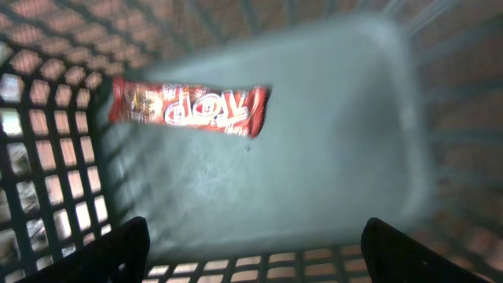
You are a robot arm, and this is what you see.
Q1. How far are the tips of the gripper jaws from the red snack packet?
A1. 21.2 centimetres

